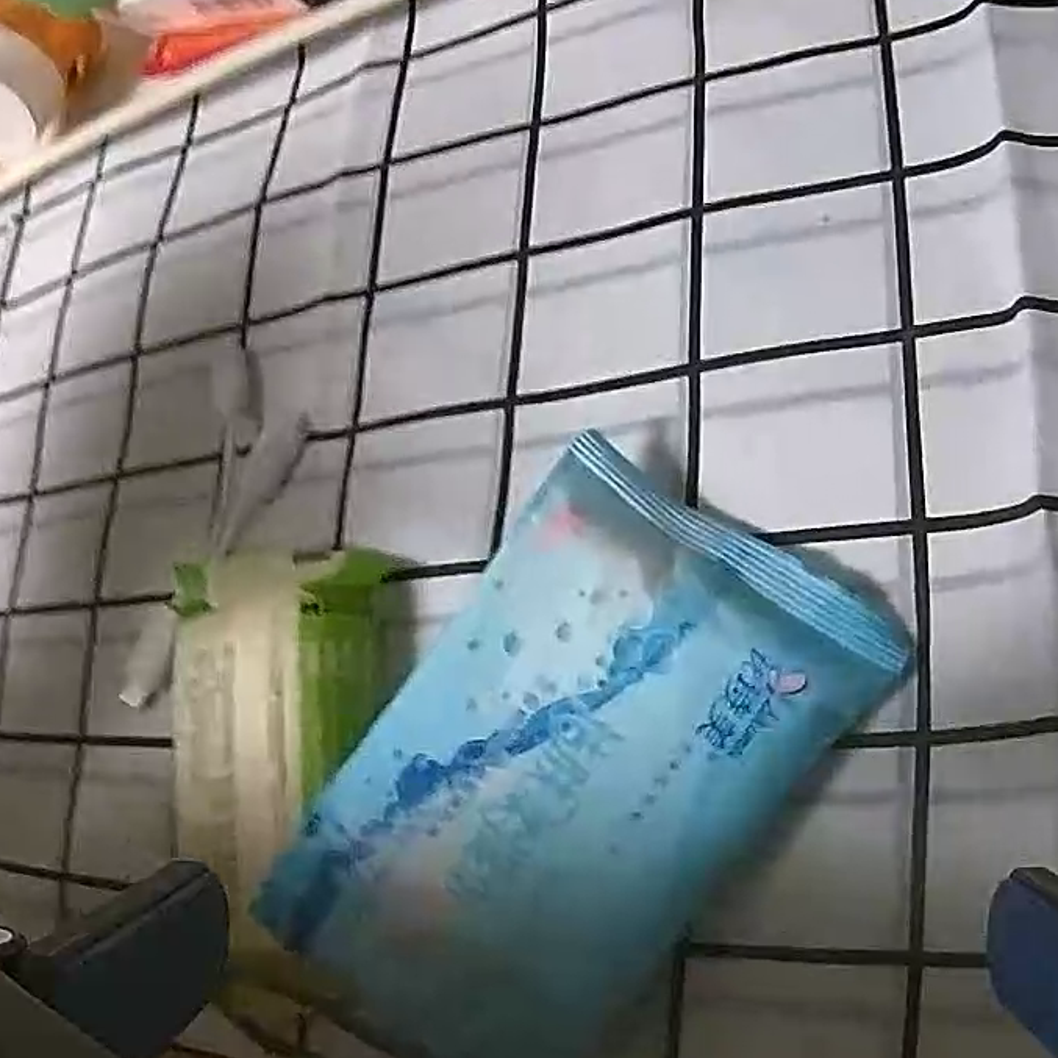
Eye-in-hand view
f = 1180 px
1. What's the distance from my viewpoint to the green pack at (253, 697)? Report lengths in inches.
10.0 in.
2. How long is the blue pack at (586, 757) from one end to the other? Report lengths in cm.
12.6 cm.
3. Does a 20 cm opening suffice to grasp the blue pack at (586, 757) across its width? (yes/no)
Yes.
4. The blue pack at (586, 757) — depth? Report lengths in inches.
8.4 in.
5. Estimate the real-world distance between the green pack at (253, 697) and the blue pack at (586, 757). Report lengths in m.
0.085 m.
